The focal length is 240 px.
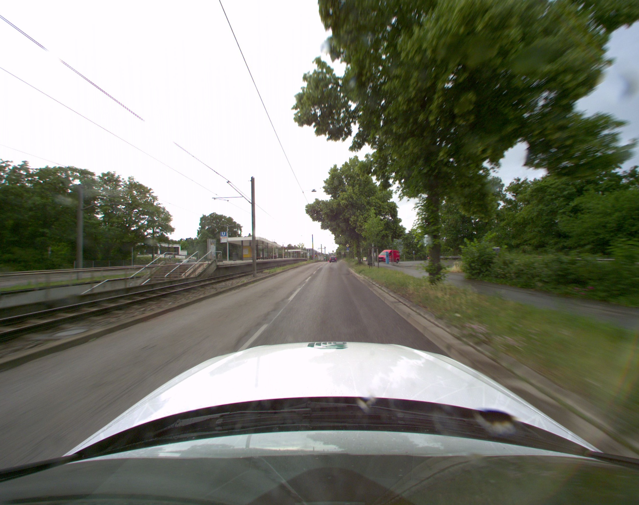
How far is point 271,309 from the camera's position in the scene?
6963 millimetres

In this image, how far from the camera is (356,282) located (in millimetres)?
12869

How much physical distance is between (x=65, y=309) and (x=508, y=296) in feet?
43.2

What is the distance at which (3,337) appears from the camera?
4504mm

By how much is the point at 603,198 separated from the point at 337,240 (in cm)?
4590

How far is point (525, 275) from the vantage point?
30.4 ft

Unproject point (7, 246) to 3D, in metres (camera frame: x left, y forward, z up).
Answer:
(35.90, 27.12, 0.47)

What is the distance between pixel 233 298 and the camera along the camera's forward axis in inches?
353

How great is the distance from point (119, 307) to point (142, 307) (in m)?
0.58

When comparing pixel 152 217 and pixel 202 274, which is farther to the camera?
pixel 152 217

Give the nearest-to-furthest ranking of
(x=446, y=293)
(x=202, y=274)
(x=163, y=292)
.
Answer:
(x=446, y=293)
(x=163, y=292)
(x=202, y=274)

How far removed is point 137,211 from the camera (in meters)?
40.8

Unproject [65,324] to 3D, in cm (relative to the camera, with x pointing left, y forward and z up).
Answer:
(600, 556, -167)

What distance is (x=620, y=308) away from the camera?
5422mm

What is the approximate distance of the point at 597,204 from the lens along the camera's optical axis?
58.8 ft

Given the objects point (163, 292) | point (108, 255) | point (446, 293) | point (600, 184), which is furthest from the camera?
point (108, 255)

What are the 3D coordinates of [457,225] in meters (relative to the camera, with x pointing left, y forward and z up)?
(-23.02, 41.21, 4.40)

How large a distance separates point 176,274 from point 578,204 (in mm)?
33329

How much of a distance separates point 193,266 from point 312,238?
1892 inches

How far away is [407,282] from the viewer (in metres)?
9.41

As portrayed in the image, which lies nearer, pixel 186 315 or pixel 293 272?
pixel 186 315

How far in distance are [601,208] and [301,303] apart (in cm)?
2384

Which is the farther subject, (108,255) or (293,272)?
(108,255)
